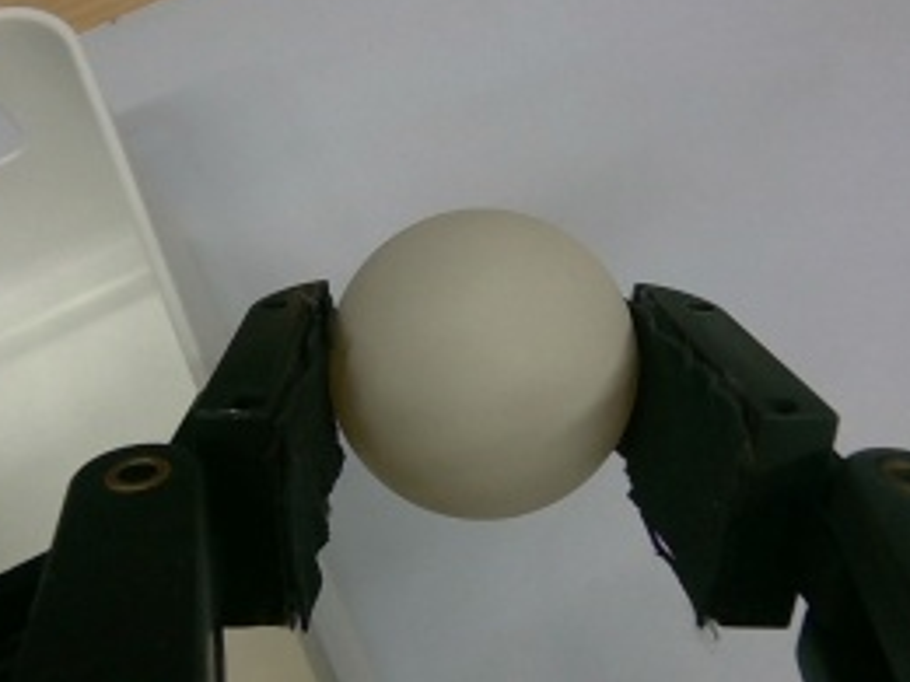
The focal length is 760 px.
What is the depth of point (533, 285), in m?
0.093
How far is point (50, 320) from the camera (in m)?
0.250
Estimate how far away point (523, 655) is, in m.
0.207
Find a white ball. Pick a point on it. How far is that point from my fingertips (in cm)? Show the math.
Where the fingertips would meet: at (474, 372), depth: about 11.4 cm
White ball: at (484, 341), depth: about 8.9 cm
Ahead = object depth - fingertip depth = 8.9 - 11.4 = -2.5 cm
Right of the fingertips: about -0.1 cm
Down from the fingertips: about -0.5 cm
Straight-line distance = sqrt(ahead^2 + right^2 + down^2) = sqrt((-2.5)^2 + (-0.1)^2 + (-0.5)^2) = 2.6 cm
